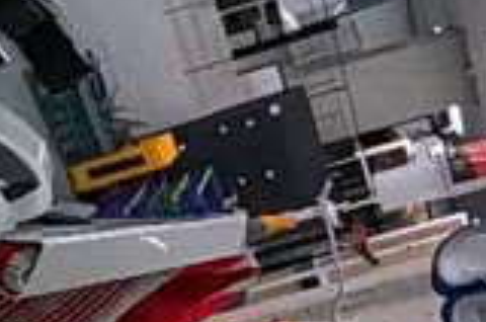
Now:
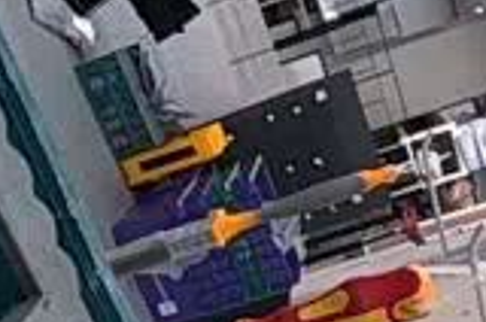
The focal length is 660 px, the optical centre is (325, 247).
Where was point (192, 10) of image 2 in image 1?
[90, 71]
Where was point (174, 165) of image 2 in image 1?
[123, 174]
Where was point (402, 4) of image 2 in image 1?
[364, 19]
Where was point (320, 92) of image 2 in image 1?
[274, 106]
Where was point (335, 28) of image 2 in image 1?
[295, 40]
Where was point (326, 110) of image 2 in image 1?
[279, 124]
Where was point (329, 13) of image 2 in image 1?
[290, 24]
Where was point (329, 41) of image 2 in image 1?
[289, 52]
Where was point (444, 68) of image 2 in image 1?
[403, 84]
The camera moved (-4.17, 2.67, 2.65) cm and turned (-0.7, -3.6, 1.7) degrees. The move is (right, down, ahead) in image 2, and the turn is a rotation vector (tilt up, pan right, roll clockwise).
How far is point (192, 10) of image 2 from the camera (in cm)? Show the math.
In image 1: (90, 71)
Lens distortion: small
Without the rotation = (90, 71) rotated by (0.7, 3.6, -1.7) degrees = (130, 72)
Disparity in x = 130 − 192 = -62 px
Pixels from centre = 130 − 325 = -195 px
Depth = (focal length × move right − pixels from centre × move ahead) / disparity = (660 × (-4.17) − (-195) × 2.65) / (-62) = (-2752.2 − (-516.75)) / (-62) = -2235.45 / (-62) = 36.1 cm
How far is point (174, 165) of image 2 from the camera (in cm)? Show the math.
In image 1: (123, 174)
Lens distortion: small
Without the rotation = (123, 174) rotated by (0.7, 3.6, -1.7) degrees = (165, 172)
Disparity in x = 165 − 174 = -9 px, too small to triangulate
Depth by eye ≈ 296.1 cm
